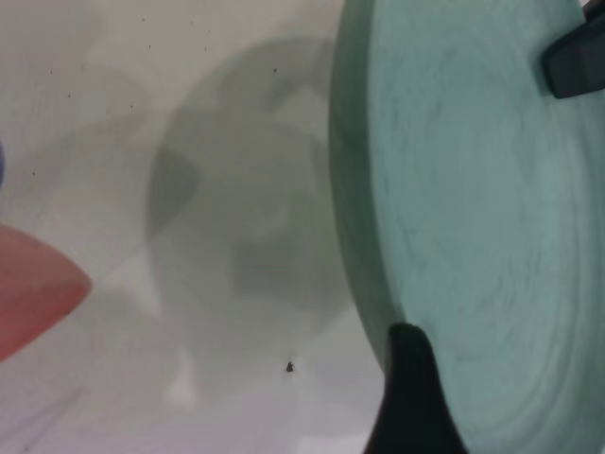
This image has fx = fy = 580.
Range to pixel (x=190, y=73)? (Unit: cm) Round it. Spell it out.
twenty-eight centimetres
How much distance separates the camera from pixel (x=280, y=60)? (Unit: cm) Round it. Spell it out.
thirty-one centimetres
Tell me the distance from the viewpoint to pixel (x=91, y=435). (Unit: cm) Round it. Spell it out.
twenty-four centimetres
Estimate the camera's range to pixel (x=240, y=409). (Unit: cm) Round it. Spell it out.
twenty-seven centimetres
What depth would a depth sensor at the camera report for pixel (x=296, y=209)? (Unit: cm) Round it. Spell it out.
thirty centimetres
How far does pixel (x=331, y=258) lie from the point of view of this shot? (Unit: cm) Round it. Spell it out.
thirty centimetres
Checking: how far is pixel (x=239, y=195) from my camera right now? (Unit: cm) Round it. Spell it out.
twenty-eight centimetres
